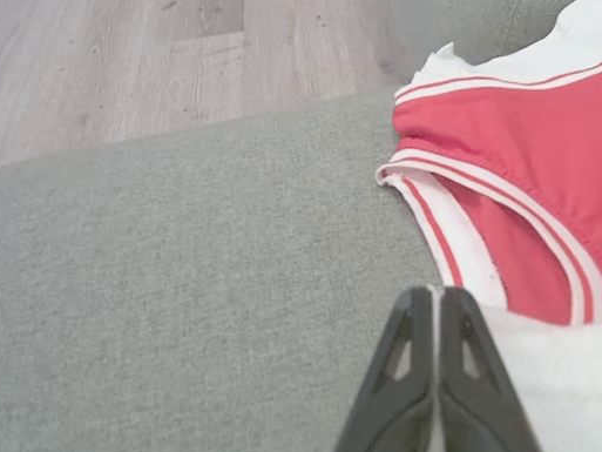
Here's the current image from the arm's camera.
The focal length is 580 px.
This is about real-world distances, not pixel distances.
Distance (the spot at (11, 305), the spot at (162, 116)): 75 cm.
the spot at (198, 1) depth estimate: 124 cm.
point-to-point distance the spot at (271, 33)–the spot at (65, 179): 84 cm.
